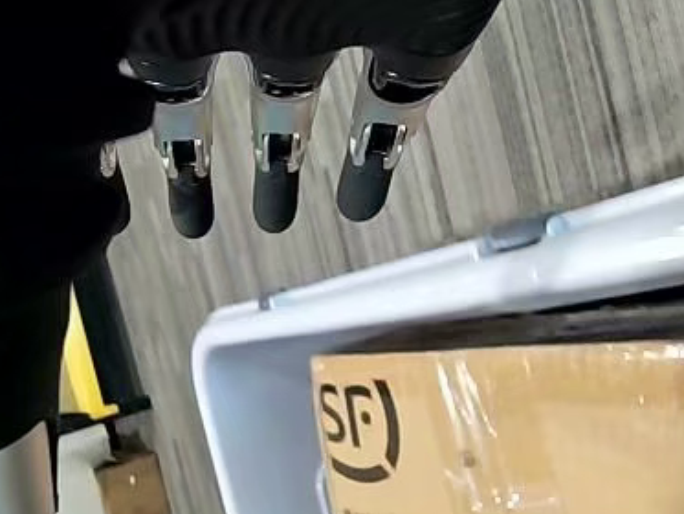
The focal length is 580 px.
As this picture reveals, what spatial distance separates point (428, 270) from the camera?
0.712 feet

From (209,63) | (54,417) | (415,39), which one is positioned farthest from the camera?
(209,63)

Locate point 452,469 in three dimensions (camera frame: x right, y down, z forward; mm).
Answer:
(45, 88, 243)

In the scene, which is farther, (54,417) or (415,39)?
(415,39)

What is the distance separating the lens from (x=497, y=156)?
628 millimetres

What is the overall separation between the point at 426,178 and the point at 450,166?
3.5 cm

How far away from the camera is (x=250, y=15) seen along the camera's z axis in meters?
0.073

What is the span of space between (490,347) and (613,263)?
0.067 m

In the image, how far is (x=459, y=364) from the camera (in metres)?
0.234

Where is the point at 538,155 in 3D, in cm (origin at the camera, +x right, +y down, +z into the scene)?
(18.1, -9.3, 60.0)

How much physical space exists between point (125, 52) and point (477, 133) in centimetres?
61.2

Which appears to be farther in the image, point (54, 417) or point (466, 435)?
point (466, 435)

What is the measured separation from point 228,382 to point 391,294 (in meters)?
0.171

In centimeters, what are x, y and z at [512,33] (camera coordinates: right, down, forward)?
(15.5, -20.5, 60.3)

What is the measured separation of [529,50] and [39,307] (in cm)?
60.3

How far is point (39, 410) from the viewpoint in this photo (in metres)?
0.064

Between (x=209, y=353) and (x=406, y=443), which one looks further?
(x=209, y=353)

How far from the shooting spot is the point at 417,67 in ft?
0.400

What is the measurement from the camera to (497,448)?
0.225 meters

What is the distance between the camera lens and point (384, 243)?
2.484 feet

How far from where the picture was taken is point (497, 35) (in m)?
0.612

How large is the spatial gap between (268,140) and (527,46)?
49.6 centimetres

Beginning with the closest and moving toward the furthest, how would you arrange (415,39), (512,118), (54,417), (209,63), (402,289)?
(54,417), (415,39), (209,63), (402,289), (512,118)
